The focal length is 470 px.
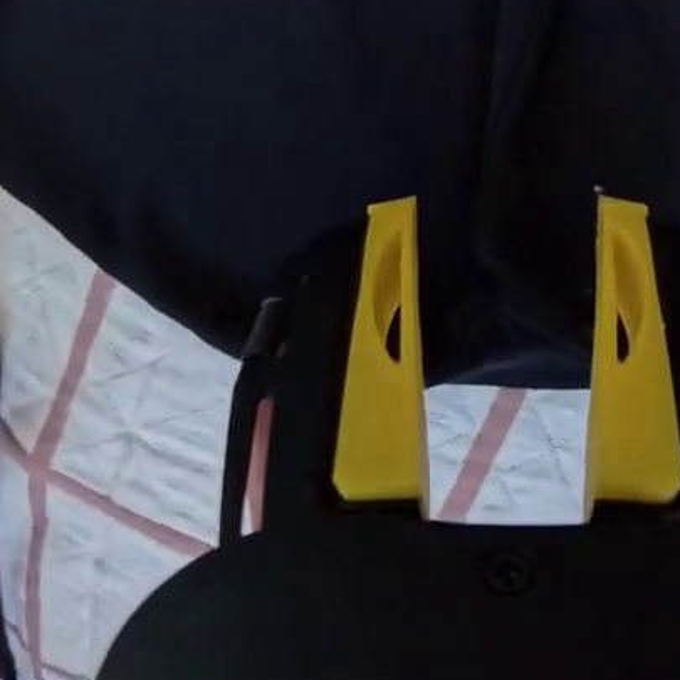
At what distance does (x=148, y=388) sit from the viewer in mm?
221

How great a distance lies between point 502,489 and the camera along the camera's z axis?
0.825ft

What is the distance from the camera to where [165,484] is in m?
0.224

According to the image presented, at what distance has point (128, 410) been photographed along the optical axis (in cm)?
22.4

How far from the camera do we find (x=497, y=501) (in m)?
0.253

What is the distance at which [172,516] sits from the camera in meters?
0.226

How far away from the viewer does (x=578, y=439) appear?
0.242m

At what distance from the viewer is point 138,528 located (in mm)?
231

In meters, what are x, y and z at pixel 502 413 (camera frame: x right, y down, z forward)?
(0.084, 0.042, 0.244)

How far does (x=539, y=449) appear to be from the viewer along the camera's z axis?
0.245m

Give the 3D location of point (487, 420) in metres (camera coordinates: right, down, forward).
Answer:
(0.076, 0.045, 0.246)
